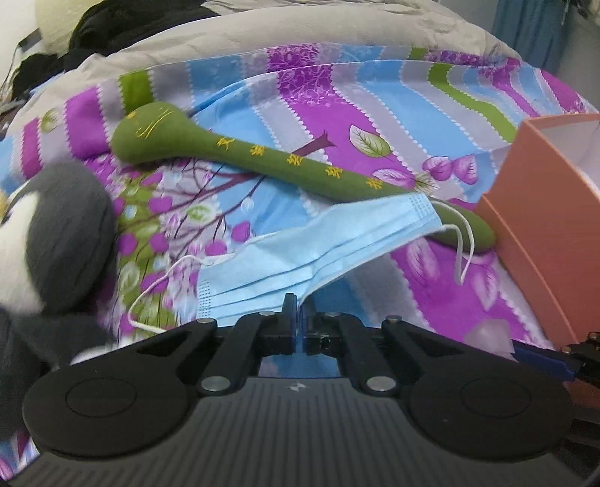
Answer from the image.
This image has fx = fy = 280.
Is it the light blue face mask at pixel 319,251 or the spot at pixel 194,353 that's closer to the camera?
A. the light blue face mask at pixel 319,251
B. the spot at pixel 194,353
B

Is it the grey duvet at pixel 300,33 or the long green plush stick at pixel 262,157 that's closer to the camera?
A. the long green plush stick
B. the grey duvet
A

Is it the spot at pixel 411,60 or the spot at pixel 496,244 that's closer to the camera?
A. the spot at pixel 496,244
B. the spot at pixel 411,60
A

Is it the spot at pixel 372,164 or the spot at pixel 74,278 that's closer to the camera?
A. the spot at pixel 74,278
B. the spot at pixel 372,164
A

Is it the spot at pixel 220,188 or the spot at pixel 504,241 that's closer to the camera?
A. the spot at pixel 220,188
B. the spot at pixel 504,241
B

